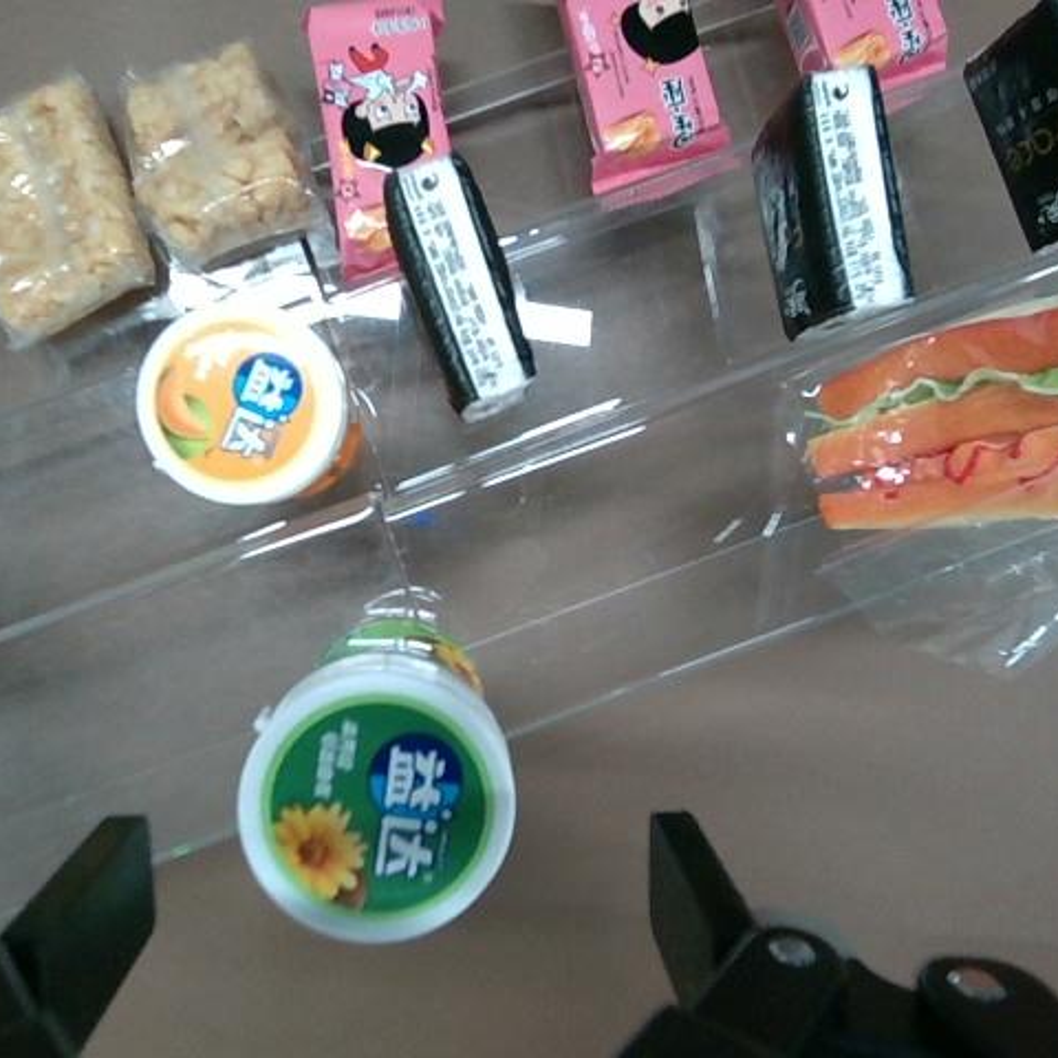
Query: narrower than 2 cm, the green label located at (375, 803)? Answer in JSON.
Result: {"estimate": false}
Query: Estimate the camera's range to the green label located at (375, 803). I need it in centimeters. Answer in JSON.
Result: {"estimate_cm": 16.5}
